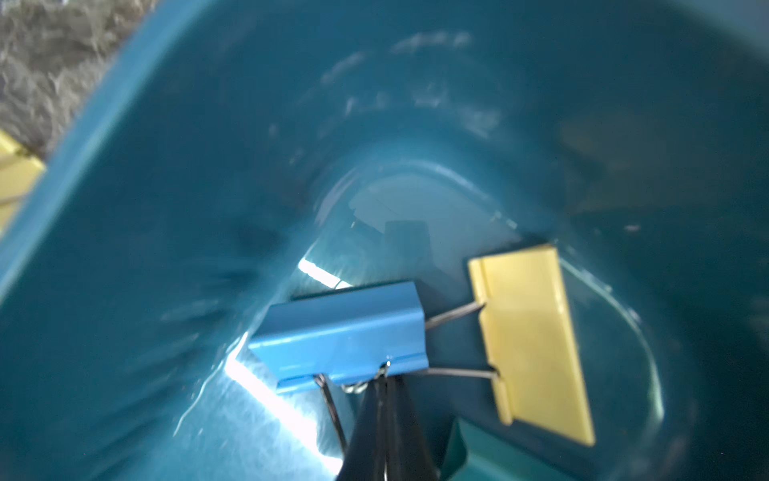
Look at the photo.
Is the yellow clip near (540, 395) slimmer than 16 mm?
No.

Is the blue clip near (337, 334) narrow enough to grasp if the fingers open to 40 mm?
Yes.

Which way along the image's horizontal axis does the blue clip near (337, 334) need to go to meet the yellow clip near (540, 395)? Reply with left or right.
right

